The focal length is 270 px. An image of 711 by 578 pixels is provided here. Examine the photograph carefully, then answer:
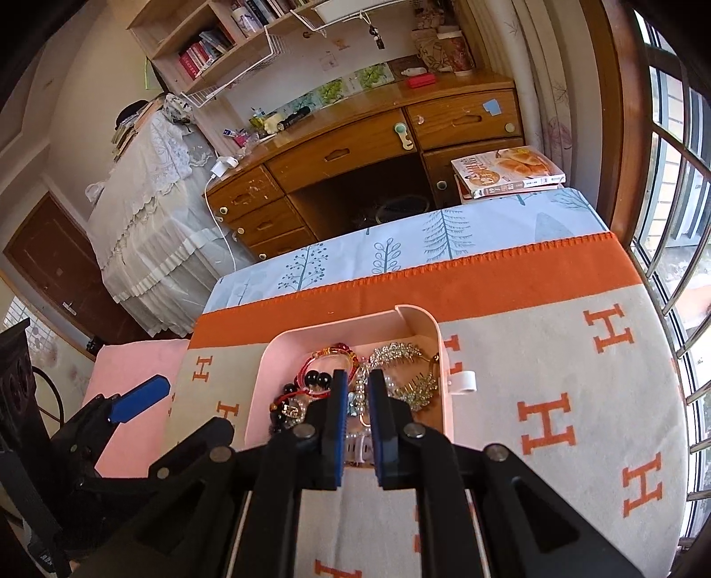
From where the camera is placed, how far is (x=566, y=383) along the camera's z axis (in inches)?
6.56

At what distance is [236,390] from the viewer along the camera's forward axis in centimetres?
31.8

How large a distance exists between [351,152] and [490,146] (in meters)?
0.43

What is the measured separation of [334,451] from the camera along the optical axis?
0.240 feet

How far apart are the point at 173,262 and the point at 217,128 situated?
0.70m

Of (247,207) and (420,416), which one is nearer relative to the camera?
(420,416)

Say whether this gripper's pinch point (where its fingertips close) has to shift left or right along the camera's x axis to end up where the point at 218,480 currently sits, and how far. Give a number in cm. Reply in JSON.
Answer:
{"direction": "left", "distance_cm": 3.8}

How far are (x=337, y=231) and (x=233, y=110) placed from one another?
888mm

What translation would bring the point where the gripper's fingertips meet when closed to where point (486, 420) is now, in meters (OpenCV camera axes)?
(0.102, 0.054, 0.055)

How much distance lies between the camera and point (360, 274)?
343 millimetres

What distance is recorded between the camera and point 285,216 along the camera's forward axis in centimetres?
100.4

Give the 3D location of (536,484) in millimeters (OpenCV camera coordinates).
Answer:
(48, 47, 49)

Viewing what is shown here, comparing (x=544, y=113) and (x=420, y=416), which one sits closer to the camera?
(x=420, y=416)

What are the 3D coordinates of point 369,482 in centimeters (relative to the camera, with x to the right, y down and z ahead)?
(1.1, 14.8, 19.3)

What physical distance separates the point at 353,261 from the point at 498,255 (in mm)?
188

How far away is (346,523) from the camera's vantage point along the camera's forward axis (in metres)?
0.18

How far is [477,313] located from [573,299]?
0.10 metres

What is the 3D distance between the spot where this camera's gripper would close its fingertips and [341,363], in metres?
0.15

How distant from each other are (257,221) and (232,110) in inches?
27.70

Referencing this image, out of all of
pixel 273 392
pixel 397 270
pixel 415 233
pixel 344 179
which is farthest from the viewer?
pixel 344 179

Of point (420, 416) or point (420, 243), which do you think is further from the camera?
point (420, 243)

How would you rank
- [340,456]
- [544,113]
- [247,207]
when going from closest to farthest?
1. [340,456]
2. [544,113]
3. [247,207]

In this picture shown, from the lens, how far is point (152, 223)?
3.261ft

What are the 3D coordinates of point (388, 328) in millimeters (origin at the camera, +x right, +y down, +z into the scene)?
(29, 21, 249)

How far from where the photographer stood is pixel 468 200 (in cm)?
53.7

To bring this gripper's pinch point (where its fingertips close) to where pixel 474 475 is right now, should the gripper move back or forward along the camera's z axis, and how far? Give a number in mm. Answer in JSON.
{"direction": "back", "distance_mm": 66}

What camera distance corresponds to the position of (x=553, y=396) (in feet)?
0.55
